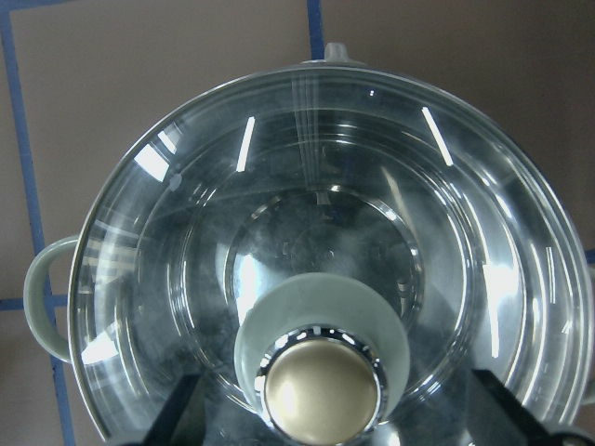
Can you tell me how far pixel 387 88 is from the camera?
190 millimetres

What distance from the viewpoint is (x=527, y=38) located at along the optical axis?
1.001 ft

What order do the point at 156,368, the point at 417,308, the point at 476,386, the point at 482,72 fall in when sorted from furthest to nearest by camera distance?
the point at 482,72 > the point at 417,308 > the point at 156,368 > the point at 476,386

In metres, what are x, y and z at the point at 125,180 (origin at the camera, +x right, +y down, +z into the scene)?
(-0.084, -0.019, 0.204)

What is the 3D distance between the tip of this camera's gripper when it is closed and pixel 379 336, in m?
0.025

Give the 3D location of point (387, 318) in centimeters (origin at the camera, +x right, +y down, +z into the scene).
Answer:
(3.2, 3.8, 16.4)

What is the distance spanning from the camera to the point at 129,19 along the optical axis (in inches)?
12.74

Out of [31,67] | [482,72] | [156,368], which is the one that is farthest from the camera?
[31,67]

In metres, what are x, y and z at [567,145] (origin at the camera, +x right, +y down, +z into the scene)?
(0.191, -0.054, 0.309)

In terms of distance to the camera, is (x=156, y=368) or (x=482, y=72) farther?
(x=482, y=72)

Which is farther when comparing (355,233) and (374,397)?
(355,233)

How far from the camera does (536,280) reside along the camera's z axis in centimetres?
19.9

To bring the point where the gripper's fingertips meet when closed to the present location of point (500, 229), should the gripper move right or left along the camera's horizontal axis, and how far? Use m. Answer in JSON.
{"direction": "right", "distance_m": 0.085}

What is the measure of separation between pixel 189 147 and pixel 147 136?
22mm

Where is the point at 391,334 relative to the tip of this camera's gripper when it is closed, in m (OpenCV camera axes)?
(0.023, -0.016, 0.003)

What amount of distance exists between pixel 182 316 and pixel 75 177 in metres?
0.161

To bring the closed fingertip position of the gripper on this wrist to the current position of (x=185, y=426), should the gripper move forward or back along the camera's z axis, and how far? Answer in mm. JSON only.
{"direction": "back", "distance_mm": 44}

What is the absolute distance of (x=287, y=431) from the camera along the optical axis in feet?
0.474

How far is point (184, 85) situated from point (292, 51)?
0.085 metres

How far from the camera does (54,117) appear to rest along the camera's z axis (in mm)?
335

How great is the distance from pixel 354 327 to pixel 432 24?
0.822 ft

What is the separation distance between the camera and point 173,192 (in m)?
0.227

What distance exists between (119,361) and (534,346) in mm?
205

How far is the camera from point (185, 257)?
0.846 ft

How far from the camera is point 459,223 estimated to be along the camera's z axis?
9.36 inches

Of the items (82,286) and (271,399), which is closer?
(271,399)

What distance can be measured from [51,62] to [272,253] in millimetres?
231
